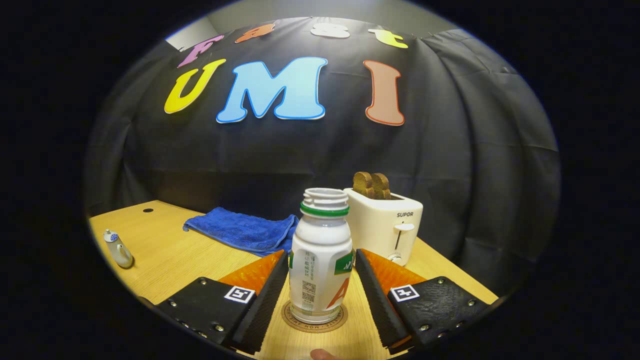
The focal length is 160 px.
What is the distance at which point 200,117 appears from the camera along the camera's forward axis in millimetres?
401

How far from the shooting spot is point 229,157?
43.1 centimetres

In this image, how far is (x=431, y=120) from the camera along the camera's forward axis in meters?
0.43

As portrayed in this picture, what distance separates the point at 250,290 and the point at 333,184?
1.333ft

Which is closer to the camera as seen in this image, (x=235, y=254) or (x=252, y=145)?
(x=235, y=254)

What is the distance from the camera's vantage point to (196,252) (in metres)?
0.26

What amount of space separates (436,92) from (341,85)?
0.42 m

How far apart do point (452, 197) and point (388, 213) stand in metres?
0.43

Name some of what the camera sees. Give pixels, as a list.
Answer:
- water bottle [320, 260]

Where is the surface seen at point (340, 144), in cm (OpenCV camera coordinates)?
(5.5, -12.9, 44.2)

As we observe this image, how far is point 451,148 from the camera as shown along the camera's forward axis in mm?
431

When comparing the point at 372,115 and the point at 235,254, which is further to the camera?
the point at 372,115

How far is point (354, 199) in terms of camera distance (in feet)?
1.02

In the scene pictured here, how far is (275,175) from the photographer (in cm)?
44.7

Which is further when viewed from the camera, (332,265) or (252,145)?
(252,145)

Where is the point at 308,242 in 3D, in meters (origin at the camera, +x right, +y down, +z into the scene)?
(-0.009, 0.048, 0.107)

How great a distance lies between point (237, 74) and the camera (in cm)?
38.4

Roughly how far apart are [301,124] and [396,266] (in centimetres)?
43.4
